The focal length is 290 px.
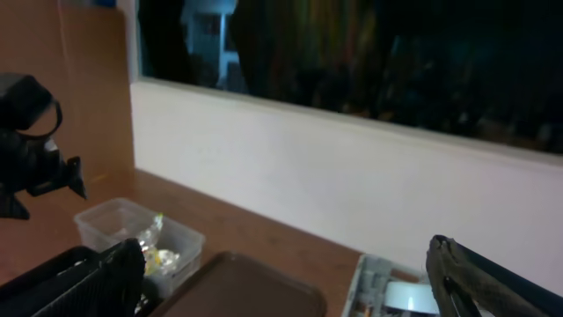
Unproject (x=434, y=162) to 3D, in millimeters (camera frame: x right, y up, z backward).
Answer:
(382, -13, -698)

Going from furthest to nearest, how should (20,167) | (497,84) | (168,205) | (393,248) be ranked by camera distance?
(168,205)
(393,248)
(497,84)
(20,167)

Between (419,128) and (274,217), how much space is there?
51.7 cm

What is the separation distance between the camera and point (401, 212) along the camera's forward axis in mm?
762

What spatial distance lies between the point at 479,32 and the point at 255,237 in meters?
0.77

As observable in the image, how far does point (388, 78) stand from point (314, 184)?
0.36m

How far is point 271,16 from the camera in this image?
828 millimetres

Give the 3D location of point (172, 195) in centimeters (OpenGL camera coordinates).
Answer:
(-38.1, -14.0, -102.6)

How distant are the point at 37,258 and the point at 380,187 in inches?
34.58

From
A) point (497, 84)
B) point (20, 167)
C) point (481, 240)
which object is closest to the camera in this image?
point (20, 167)

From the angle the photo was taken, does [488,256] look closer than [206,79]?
Yes

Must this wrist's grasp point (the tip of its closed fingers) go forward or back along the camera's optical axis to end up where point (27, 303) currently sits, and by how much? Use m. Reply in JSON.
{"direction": "back", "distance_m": 0.038}

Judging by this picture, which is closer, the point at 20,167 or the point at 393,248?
the point at 20,167

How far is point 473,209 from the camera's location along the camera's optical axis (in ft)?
2.24

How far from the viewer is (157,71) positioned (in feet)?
3.55

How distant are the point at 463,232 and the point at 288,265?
449 millimetres

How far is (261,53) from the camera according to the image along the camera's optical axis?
34.24 inches

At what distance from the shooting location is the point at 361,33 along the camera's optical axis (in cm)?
73.2

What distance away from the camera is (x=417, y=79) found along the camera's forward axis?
0.70 metres

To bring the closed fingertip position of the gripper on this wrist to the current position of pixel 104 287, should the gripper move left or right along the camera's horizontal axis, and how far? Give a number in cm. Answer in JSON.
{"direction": "left", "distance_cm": 4.7}

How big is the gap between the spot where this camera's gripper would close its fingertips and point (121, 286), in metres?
0.05

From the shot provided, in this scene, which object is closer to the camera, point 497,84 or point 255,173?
point 497,84

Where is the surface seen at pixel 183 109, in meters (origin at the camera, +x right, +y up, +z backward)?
(-0.341, 0.170, -1.021)

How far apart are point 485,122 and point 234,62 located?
28.06 inches

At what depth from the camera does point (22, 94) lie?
41.1 cm

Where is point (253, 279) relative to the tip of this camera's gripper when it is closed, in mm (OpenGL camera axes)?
(-61, -264, -602)

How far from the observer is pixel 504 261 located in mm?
679
